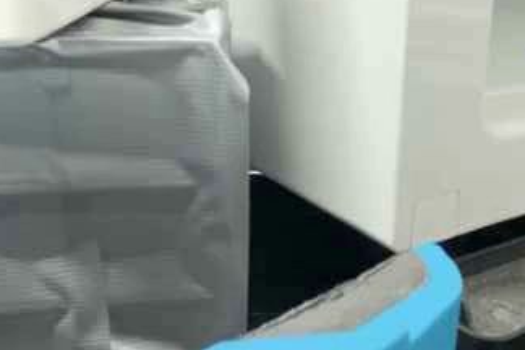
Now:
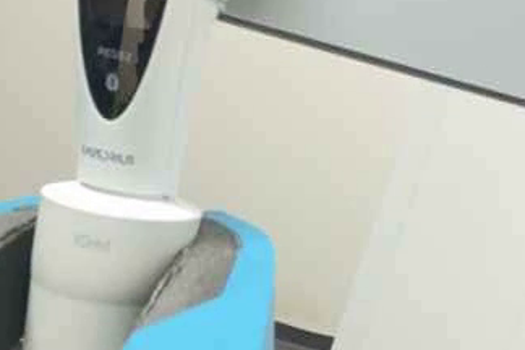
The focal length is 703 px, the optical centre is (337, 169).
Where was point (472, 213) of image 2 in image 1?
out of view
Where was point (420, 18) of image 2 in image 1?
out of view
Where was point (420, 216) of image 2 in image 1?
out of view
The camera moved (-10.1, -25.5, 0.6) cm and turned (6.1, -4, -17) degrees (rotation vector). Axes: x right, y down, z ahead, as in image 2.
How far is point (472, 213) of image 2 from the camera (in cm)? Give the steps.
Same point in image 1: out of view, so can't triangulate
Depth ≈ 37.9 cm
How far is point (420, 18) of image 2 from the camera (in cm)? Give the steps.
Same point in image 1: out of view, so can't triangulate
Depth ≈ 17.7 cm
